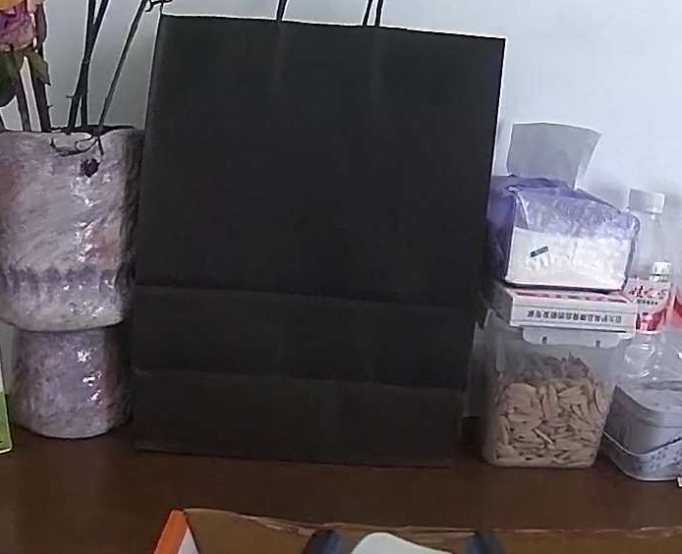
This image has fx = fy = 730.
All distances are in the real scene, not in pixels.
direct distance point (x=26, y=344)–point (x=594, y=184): 0.50 meters
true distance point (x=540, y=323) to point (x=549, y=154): 0.14 meters
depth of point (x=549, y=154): 0.55 meters
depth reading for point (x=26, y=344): 0.54 meters
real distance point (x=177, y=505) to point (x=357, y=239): 0.22 meters
